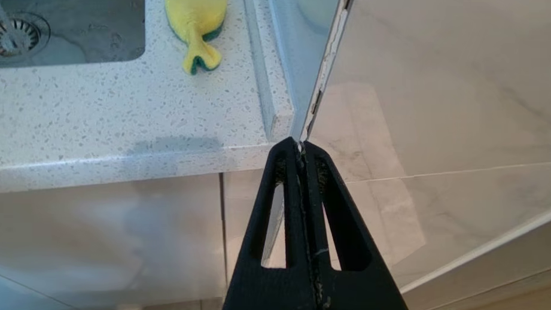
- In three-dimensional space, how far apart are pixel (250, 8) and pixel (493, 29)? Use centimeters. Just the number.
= 22.5
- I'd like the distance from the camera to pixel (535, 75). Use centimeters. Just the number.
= 25.7
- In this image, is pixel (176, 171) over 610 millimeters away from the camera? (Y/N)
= N
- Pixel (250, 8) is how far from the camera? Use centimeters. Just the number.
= 37.2
